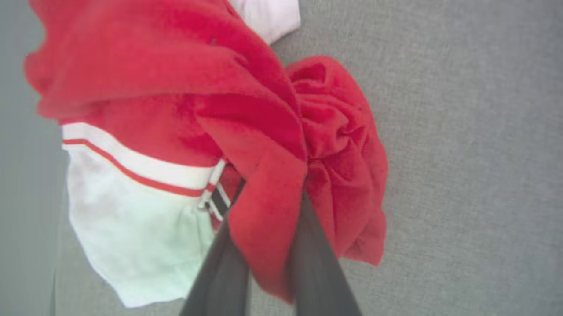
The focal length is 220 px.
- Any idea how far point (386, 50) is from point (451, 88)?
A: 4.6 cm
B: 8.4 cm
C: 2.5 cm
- A
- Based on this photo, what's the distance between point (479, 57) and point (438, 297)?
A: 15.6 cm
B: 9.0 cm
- A
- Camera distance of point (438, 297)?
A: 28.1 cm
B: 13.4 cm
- B
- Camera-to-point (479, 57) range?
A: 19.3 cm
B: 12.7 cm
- B
